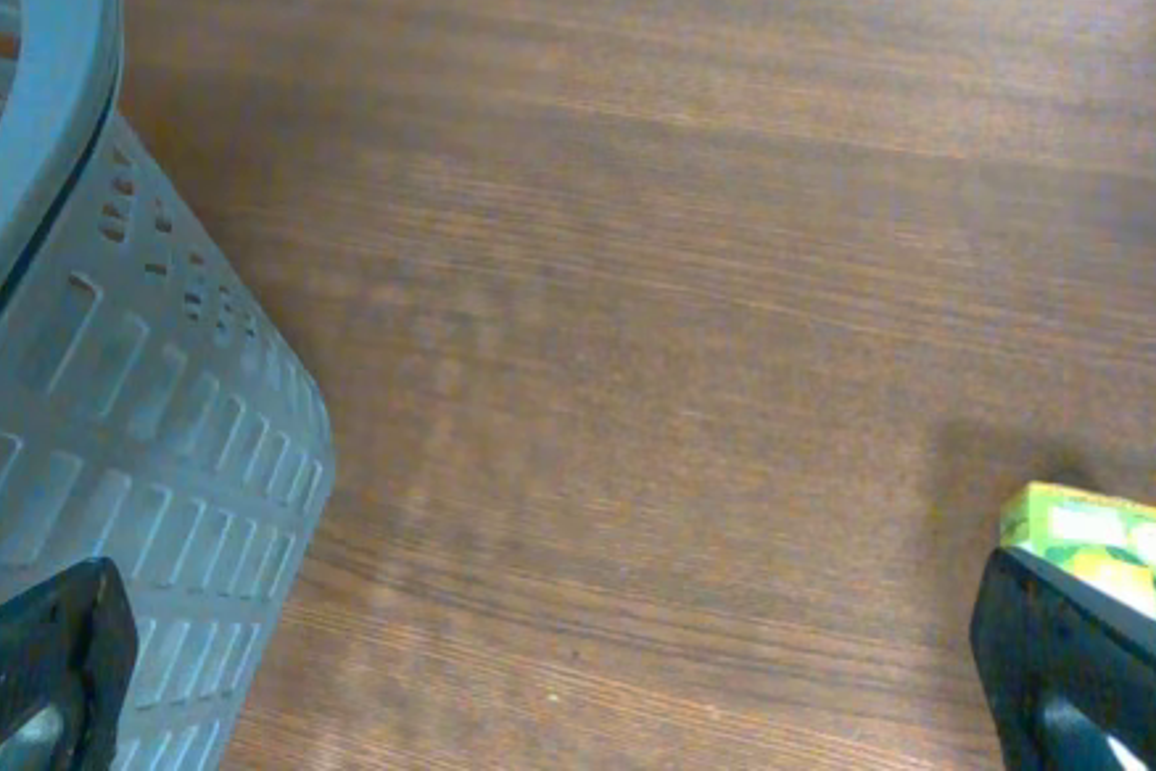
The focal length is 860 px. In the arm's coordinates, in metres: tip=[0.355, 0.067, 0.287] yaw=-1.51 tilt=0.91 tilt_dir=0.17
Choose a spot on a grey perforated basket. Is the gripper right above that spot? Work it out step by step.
Grey perforated basket: at (19, 402)
Spot straight below the gripper: (648, 677)
Error right in the image: about -0.119 m
Error up in the image: about 0.044 m
Image right, in the arm's axes = (cos(yaw), sin(yaw)) = (cos(-1.51), sin(-1.51)) = (0.061, -0.998)
Image up, in the arm's axes = (-sin(yaw), cos(yaw)) = (0.998, 0.061)
Move = error right * image right + error up * image up = -0.119 * (0.061, -0.998) + 0.044 * (0.998, 0.061) = (0.037, 0.121) m
Target = tip + move = (0.355, 0.067) + (0.037, 0.121) = (0.392, 0.188) m
Distance to move = sqrt(0.037^2 + 0.121^2) = 0.127 m
Lined up (within 0.02 m)? 0.127 >= 0.02, so no
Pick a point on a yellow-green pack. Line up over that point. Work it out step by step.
Yellow-green pack: at (1112, 537)
Spot straight below the gripper: (648, 677)
Error right in the image: about 0.178 m
Error up in the image: about 0.045 m
Image right, in the arm's axes = (cos(yaw), sin(yaw)) = (cos(-1.51), sin(-1.51)) = (0.061, -0.998)
Image up, in the arm's axes = (-sin(yaw), cos(yaw)) = (0.998, 0.061)
Move = error right * image right + error up * image up = 0.178 * (0.061, -0.998) + 0.045 * (0.998, 0.061) = (0.056, -0.175) m
Target = tip + move = (0.355, 0.067) + (0.056, -0.175) = (0.411, -0.108) m
Distance to move = sqrt(0.056^2 + (-0.175)^2) = 0.184 m
Lined up to begin with (within 0.02 m)? 0.184 >= 0.02, so no
